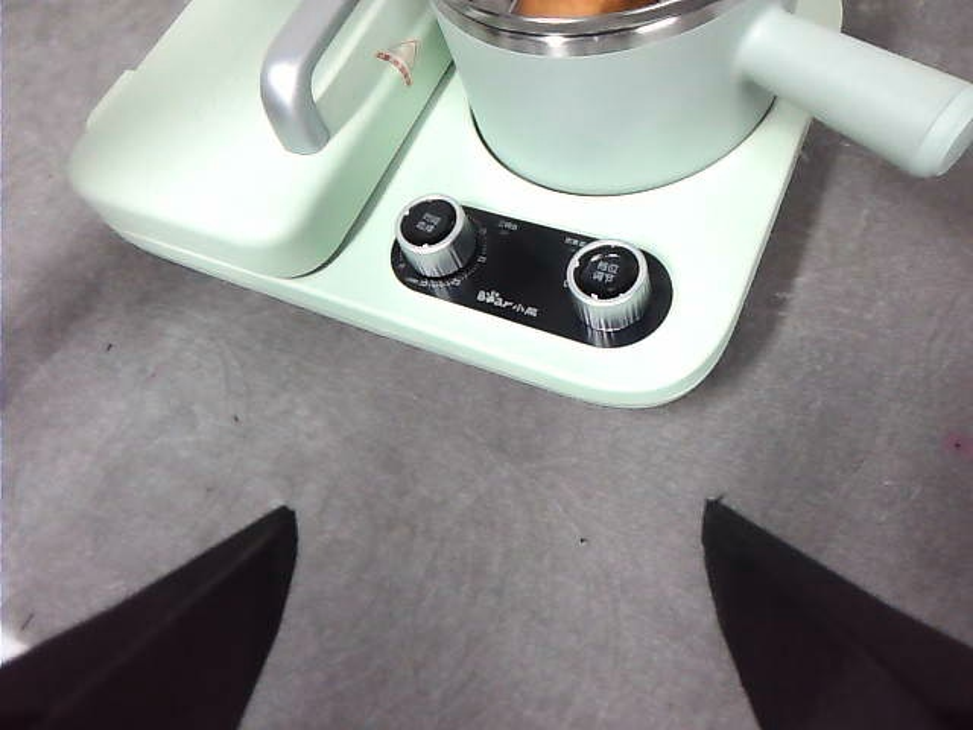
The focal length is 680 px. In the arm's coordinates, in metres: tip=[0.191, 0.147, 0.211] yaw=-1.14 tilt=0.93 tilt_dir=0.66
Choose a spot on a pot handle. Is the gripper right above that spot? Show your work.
Pot handle: pixel (900, 107)
Where the gripper would land: (634, 661)
Offset right in the picture ≈ 0.119 m
Offset up in the picture ≈ 0.157 m
Picture right, in the arm's axes = (cos(yaw), sin(yaw)) = (cos(-1.14), sin(-1.14)) = (0.418, -0.909)
Picture up, in the arm's axes = (-sin(yaw), cos(yaw)) = (0.909, 0.418)
Move = offset right × picture right + offset up × picture up = 0.119 × (0.418, -0.909) + 0.157 × (0.909, 0.418) = (0.192, -0.043) m
Target = tip + move = (0.191, 0.147) + (0.192, -0.043) = (0.383, 0.104) m
Length of the move = √(0.192² + (-0.043)²) = 0.197 m
Lined up (within 0.02 m)? 0.197 ≥ 0.02, so no
